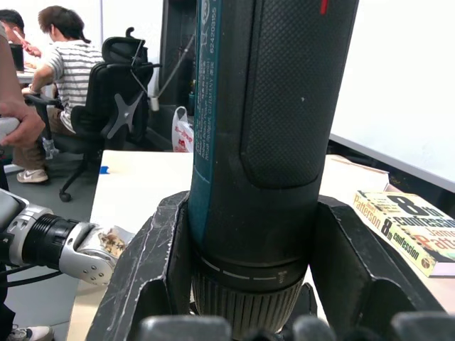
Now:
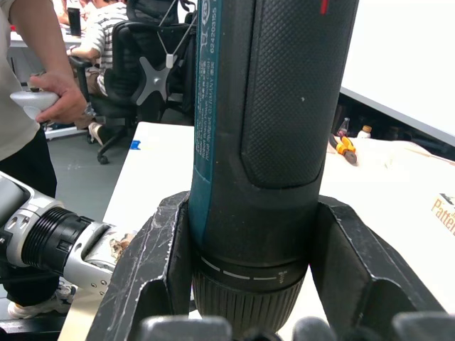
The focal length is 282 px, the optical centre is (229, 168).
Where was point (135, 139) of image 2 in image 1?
[103, 165]
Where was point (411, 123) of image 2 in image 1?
[337, 140]
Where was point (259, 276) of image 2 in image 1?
on the gripper
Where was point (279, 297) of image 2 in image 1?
on the gripper
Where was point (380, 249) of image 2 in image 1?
on the gripper
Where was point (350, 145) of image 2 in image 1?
hidden
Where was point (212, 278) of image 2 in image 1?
on the gripper
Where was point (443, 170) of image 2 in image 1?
[360, 173]
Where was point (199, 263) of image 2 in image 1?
on the gripper
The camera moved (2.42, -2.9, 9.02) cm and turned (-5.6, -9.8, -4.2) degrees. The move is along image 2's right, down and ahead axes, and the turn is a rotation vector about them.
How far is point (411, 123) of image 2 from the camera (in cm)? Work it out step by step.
In image 1: (337, 140)
Lens distortion: small
Without the rotation = (337, 140) rotated by (5.6, 9.8, 4.2) degrees = (402, 119)
Shift in x = 402 - 411 = -9 px, too small to triangulate
Depth ≈ 92.7 cm
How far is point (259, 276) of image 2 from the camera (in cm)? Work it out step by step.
In image 1: it moves with the camera, so can't triangulate
Depth ≈ 7.7 cm
